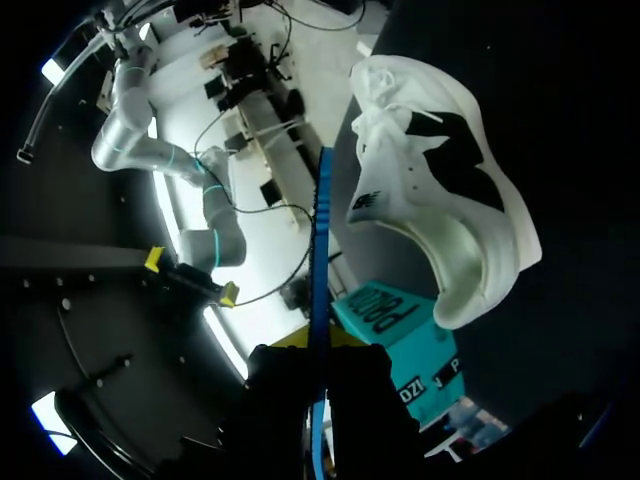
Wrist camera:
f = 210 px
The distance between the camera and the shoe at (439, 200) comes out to 13 centimeters.
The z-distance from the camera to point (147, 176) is 258 centimeters.
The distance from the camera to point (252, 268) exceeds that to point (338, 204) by 243 centimeters.
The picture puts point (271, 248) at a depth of 312 centimeters.
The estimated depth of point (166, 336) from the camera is 229 centimeters.
